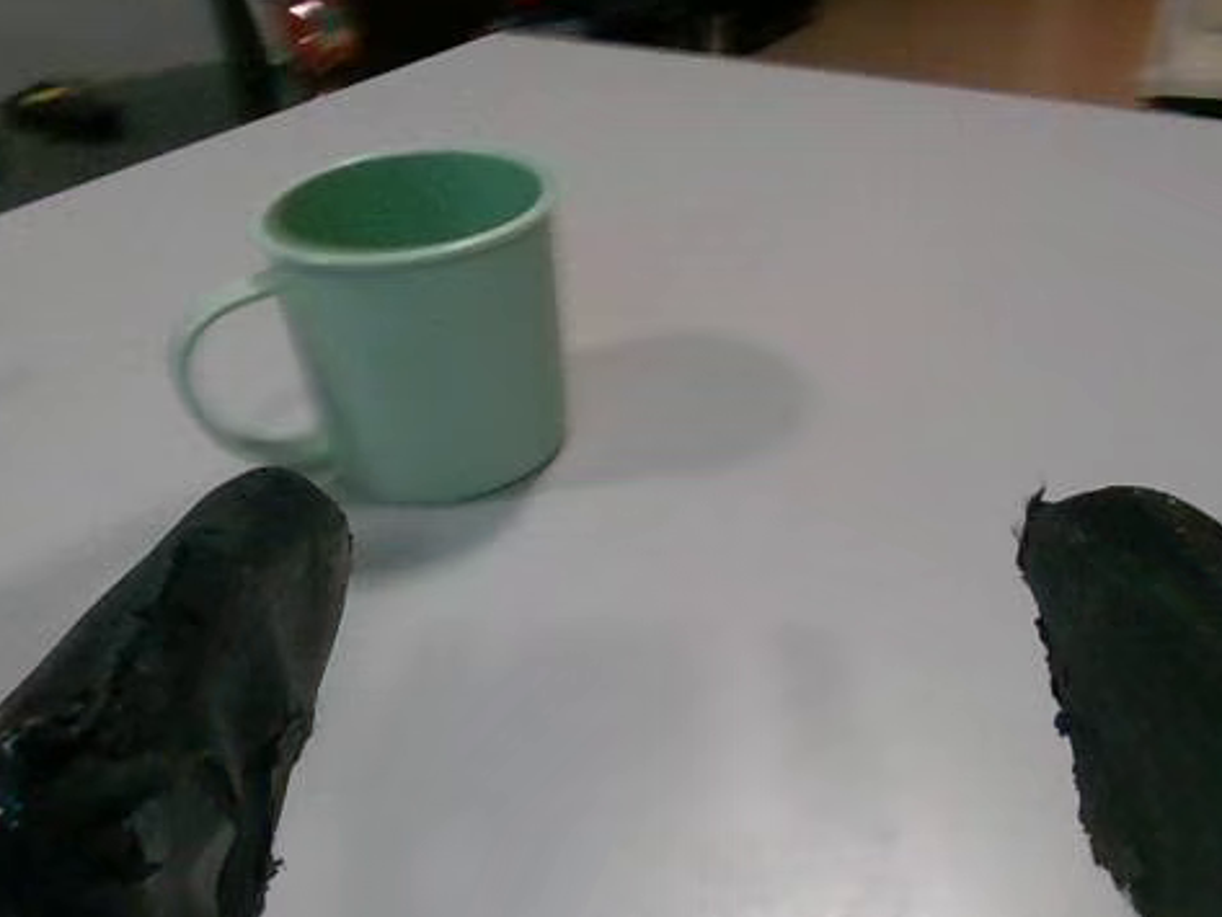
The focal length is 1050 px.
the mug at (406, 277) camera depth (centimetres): 26.2
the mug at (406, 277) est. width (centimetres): 10.4
